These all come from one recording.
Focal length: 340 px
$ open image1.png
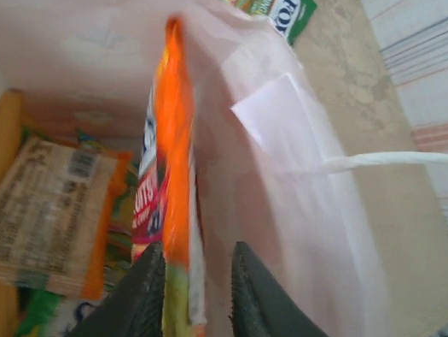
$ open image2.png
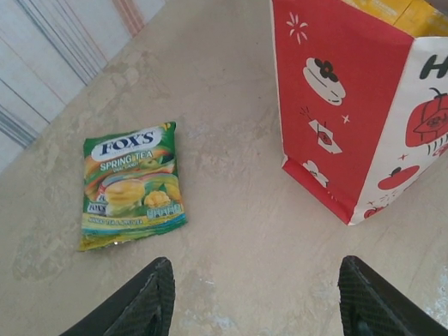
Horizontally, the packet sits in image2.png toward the left.
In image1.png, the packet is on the left.
